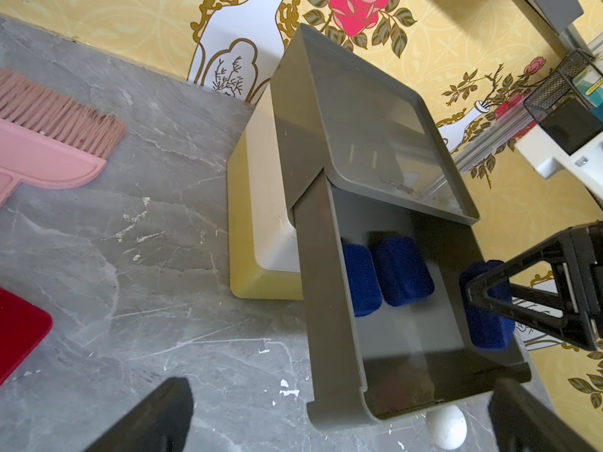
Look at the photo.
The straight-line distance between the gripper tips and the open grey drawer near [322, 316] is 12.3 cm.
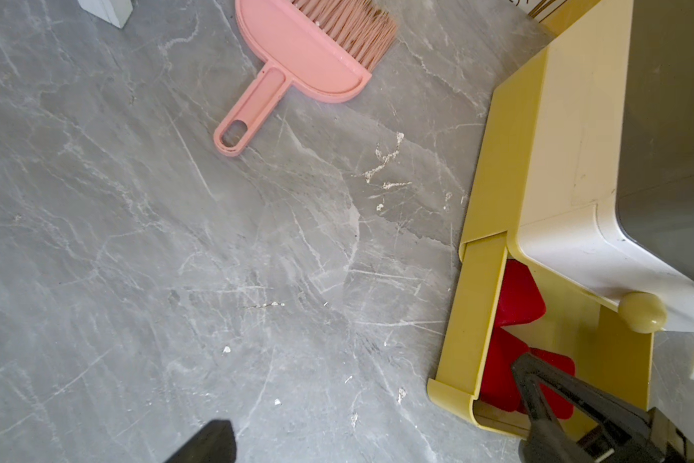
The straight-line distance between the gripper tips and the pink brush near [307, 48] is 28.5 cm.
